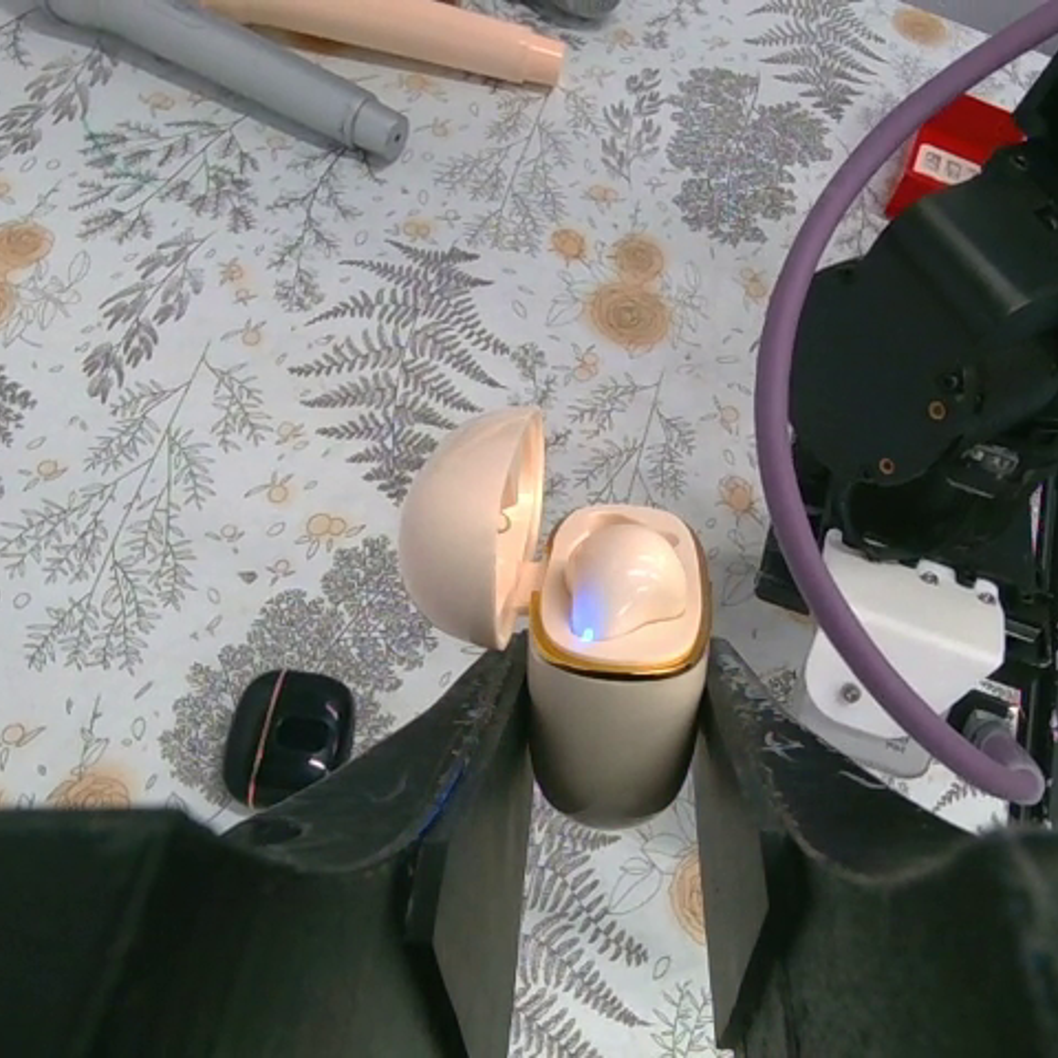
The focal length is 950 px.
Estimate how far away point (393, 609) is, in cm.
40.3
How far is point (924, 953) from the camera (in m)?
0.044
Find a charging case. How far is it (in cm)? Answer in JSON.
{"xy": [618, 662], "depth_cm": 10.9}
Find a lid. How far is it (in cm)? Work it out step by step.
Position in the image: (477, 523)
Edge pixels: (403, 515), (538, 530)
Size in pixels = √((538 − 403)² + (530 − 515)²) = 136 px
Real size ≈ 1.7 cm
Distance from the camera = focal length × real size / size in pixels = 950 × 1.7 / 136 = 11.9 cm
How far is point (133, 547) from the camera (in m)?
0.395
